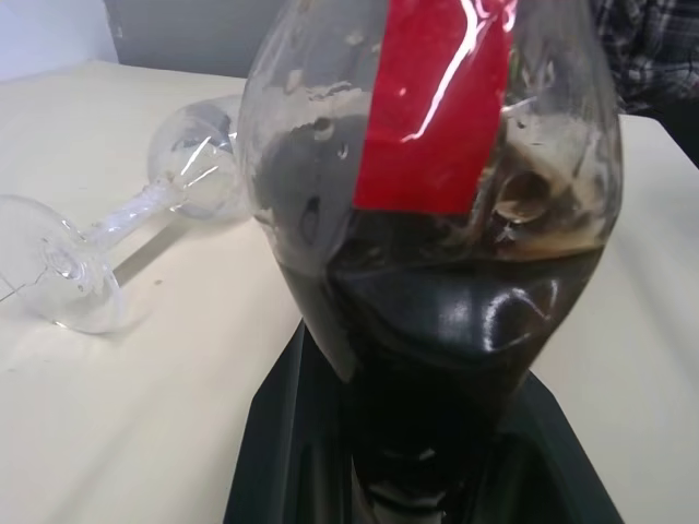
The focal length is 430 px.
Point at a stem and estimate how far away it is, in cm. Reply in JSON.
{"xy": [156, 197], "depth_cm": 21.3}
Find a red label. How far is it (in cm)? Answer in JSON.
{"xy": [401, 175], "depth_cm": 6.2}
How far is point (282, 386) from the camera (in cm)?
6.5
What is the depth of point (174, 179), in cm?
22.5
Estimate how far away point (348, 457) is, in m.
0.07
